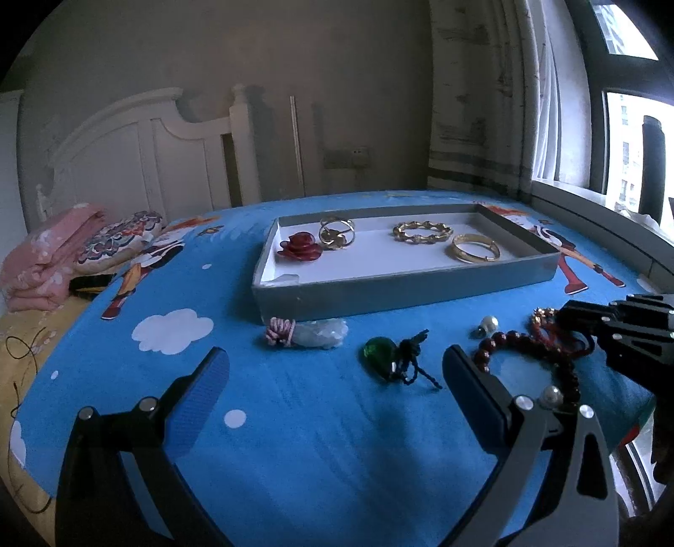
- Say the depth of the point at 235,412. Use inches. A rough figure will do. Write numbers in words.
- Five inches.
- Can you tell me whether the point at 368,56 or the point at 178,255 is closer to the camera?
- The point at 178,255.
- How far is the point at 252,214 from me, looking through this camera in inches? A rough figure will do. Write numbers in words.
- Eighteen inches.
